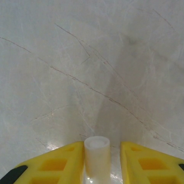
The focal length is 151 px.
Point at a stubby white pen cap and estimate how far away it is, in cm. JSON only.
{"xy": [97, 153], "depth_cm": 7.7}
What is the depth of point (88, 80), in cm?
8.7
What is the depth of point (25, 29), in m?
0.083
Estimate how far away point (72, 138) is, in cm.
9.7
